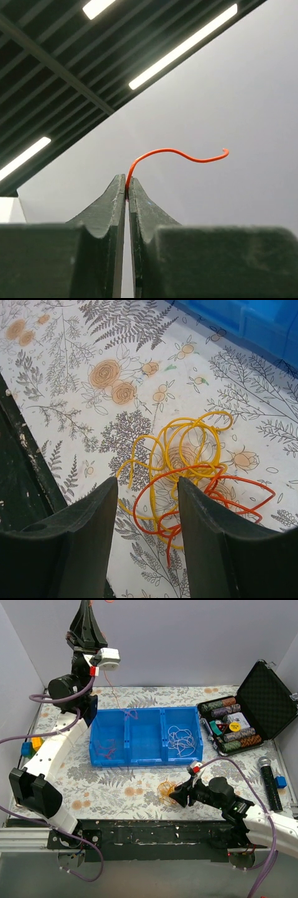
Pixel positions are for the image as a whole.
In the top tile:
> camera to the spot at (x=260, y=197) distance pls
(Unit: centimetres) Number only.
47.0
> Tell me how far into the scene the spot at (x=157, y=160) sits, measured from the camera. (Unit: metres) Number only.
0.554
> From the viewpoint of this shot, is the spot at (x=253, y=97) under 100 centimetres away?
Yes.
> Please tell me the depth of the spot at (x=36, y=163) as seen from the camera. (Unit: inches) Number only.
99.4
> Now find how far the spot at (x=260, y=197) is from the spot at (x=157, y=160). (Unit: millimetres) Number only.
217
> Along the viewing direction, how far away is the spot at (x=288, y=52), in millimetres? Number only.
514
